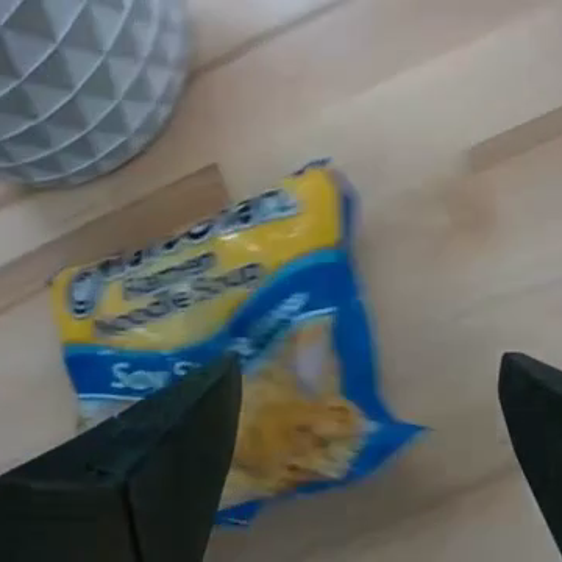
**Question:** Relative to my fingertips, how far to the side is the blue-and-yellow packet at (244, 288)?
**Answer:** 3.8 cm left

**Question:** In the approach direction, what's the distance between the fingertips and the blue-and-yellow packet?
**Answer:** 6.2 cm

